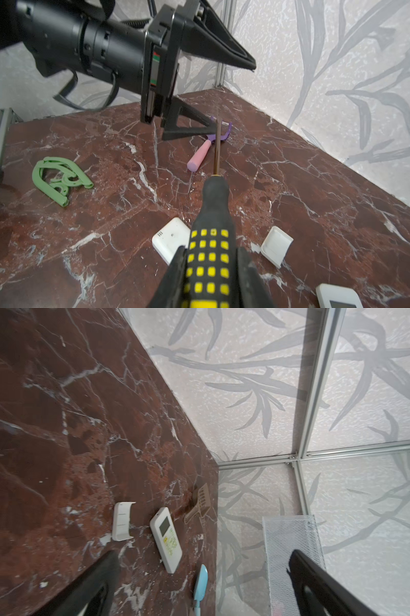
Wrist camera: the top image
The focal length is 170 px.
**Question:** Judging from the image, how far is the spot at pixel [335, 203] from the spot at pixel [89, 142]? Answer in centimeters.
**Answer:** The distance is about 58.1 centimeters.

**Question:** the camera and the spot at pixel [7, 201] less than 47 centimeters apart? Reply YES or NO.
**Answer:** YES

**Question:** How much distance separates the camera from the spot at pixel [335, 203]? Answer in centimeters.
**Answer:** Depth: 36.8 centimeters.

